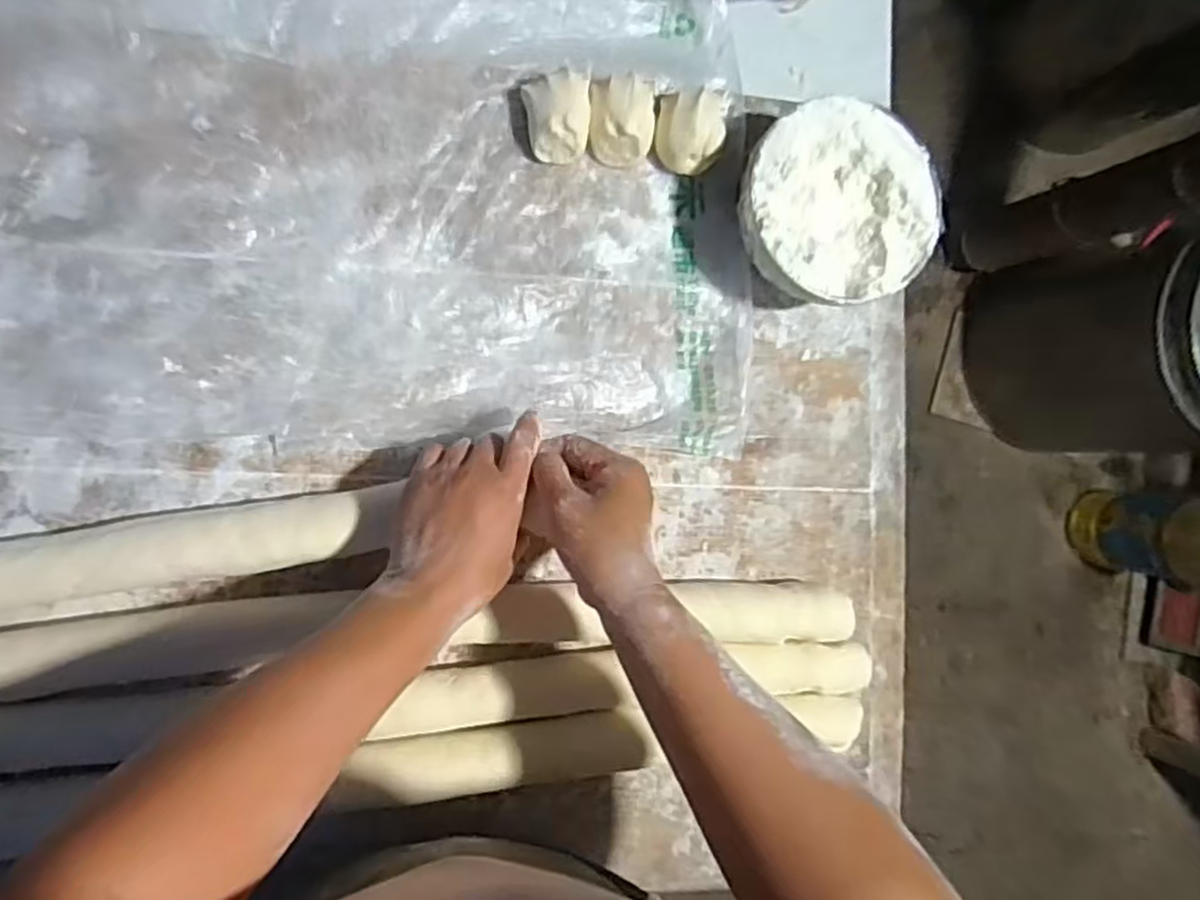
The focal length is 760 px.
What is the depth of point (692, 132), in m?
0.544
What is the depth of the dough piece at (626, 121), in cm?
55.5
